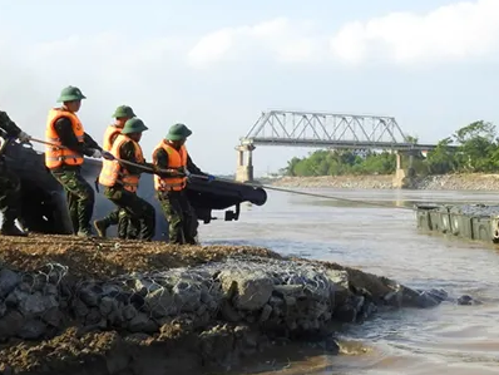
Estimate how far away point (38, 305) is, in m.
5.562
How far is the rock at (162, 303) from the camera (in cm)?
614.1
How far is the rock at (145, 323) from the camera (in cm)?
600.8
